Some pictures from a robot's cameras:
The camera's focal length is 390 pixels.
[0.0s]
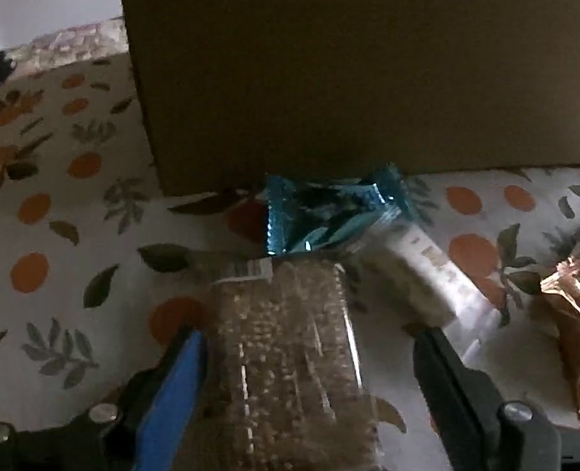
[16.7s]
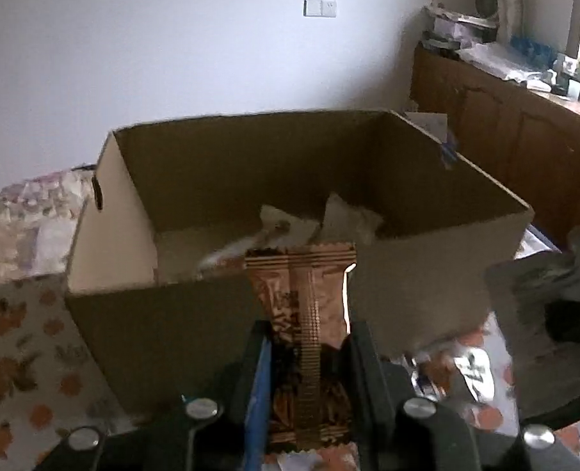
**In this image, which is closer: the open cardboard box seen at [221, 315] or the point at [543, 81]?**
open cardboard box seen at [221, 315]

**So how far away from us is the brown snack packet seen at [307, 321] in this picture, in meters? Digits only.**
0.116

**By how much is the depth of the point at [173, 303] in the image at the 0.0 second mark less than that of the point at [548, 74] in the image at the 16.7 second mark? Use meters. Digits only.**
1.235

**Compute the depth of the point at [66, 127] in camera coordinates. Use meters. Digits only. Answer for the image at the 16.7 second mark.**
1.672

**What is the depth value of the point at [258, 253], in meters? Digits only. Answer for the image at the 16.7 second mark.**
0.129

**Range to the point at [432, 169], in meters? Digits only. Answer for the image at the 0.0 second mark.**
0.197

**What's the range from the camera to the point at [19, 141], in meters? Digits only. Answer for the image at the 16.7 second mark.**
1.610

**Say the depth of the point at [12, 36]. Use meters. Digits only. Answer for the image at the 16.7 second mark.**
1.315

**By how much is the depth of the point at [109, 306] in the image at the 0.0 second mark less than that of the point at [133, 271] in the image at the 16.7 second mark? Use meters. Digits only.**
0.159

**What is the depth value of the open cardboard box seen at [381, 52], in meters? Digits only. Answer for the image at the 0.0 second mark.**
0.135

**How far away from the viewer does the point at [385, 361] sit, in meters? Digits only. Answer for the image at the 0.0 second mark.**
0.135

